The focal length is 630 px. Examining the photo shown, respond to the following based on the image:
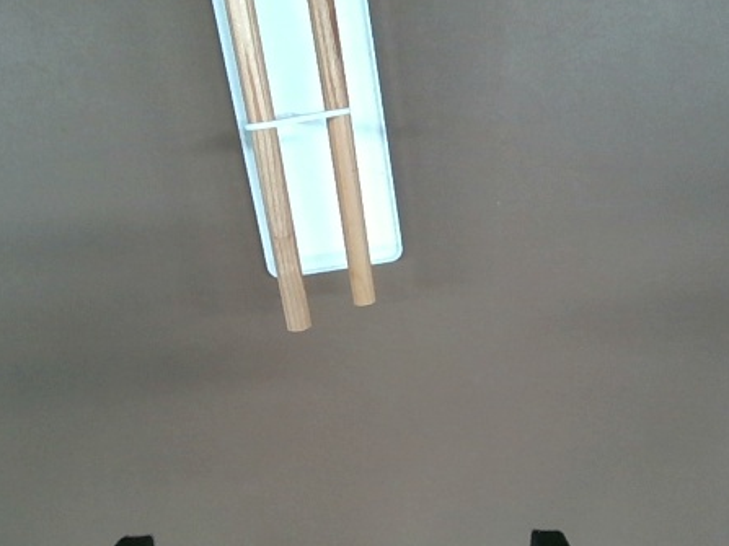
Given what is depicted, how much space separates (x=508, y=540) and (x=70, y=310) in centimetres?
43.1

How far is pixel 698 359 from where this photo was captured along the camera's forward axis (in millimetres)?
527

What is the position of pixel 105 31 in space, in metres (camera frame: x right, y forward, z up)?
(-0.181, 0.456, 0.169)

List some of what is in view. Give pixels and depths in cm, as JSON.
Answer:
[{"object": "rack", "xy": [374, 152], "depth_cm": 47.3}]

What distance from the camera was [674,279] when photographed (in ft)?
1.671

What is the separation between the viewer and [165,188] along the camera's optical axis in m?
0.484

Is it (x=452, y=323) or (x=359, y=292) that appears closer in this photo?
(x=359, y=292)

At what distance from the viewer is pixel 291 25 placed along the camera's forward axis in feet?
1.503

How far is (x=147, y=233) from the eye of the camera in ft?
1.613

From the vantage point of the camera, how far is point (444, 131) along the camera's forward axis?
47.7 centimetres

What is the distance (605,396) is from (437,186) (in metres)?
0.236

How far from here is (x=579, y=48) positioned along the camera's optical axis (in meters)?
0.464

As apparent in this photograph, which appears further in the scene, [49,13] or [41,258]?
[41,258]

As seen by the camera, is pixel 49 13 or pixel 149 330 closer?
pixel 49 13

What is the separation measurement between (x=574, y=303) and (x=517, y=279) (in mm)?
54

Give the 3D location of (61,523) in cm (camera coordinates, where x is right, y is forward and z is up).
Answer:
(-26.8, 55.4, -22.2)

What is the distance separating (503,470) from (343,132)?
34.2 cm

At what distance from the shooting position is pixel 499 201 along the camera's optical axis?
49.1 cm
